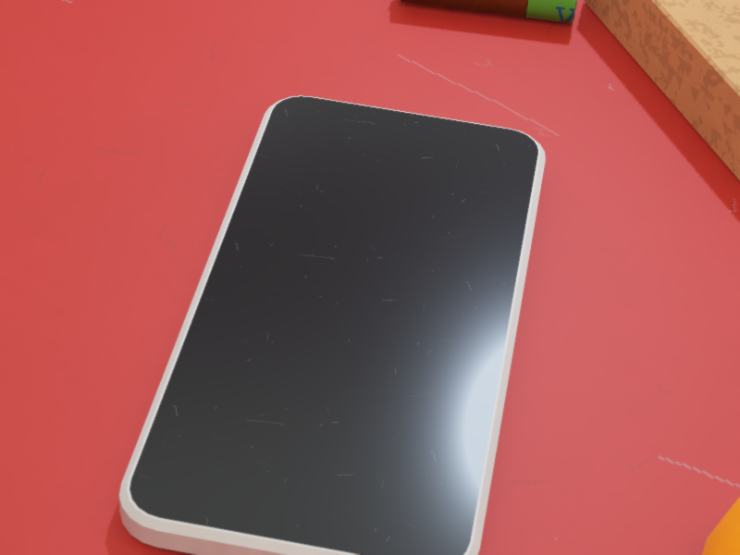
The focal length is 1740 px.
Between the point at (331, 541) and the point at (585, 174), which is nearer the lens?
The nearer one is the point at (331, 541).
distance camera the point at (293, 299)
Depth: 389 mm.
I'd like the distance from the camera to the point at (370, 12).
Somewhere near 495 mm.
Estimate the distance from the camera to the phone near (345, 342).
The depth is 380 mm.
Camera-to-point at (376, 495) range?
Looks like 347 mm.
From this vantage point, how far off is the point at (638, 3)?
I'd say 477 mm.
How far into the scene is the point at (82, 499), counting from the camera?
Depth: 352 mm.
